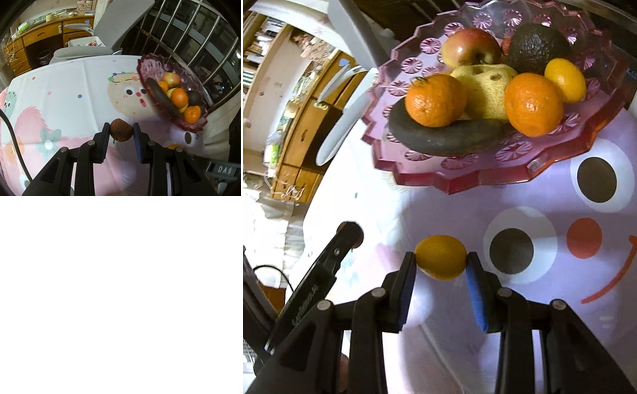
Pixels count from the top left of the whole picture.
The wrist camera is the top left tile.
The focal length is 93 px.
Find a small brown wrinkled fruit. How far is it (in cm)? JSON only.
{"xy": [121, 132], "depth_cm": 11.1}
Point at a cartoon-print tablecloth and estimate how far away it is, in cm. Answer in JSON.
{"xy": [63, 90], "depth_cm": 20.6}
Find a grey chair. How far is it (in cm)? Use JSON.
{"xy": [108, 30], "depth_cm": 44.3}
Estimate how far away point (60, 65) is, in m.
0.248
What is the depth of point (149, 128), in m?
0.209
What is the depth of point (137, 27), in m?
0.547
